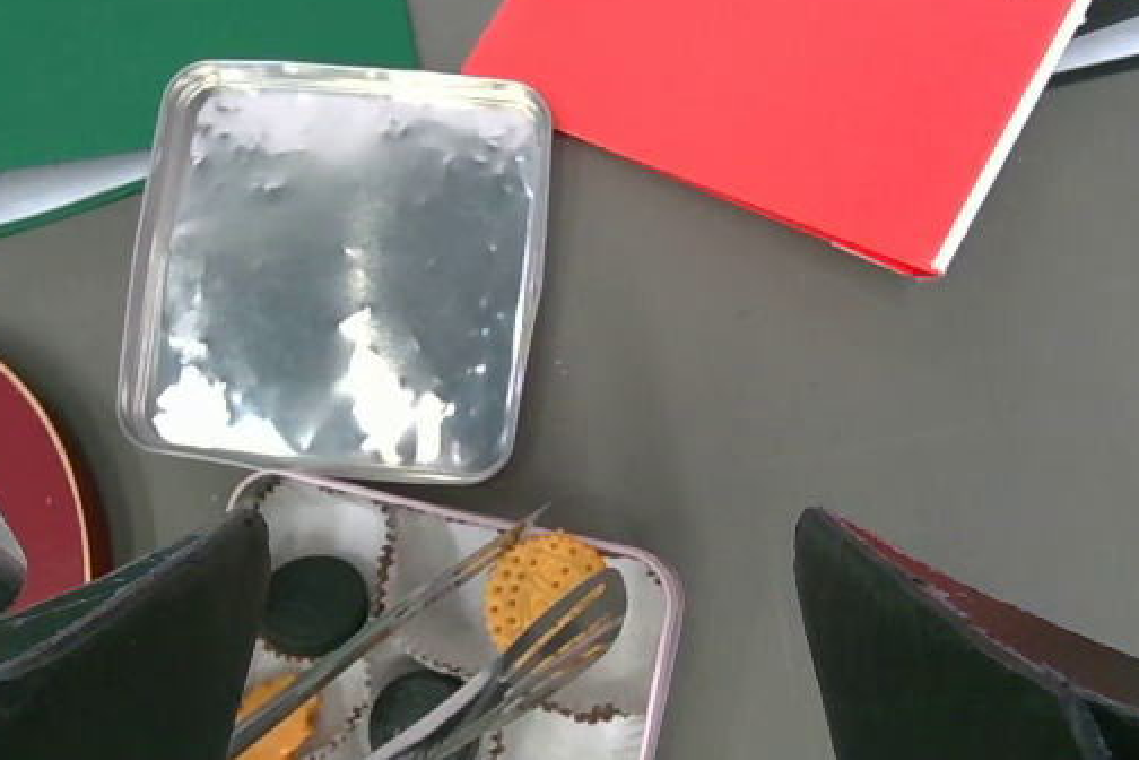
1. Can I get the width of the tin lid located at (x=342, y=243)?
Roughly 19.0 centimetres.
2. Find the distance between the tin lid located at (x=342, y=243) and the camera.
Somewhere near 40.6 centimetres.
